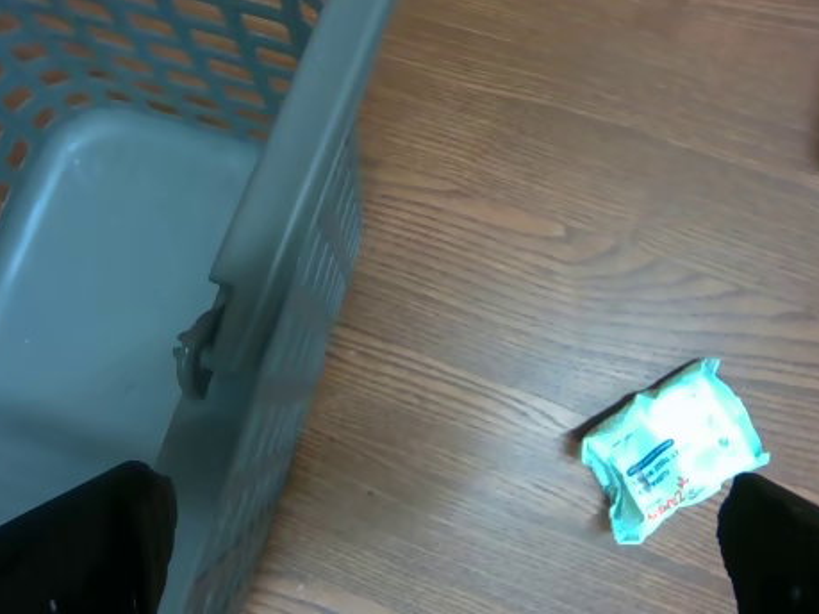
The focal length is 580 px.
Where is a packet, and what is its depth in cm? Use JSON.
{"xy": [675, 443], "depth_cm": 36.7}
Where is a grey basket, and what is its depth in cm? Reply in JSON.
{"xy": [91, 95], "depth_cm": 38.5}
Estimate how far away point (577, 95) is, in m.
0.43
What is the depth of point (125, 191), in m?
0.40
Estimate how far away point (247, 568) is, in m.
0.34
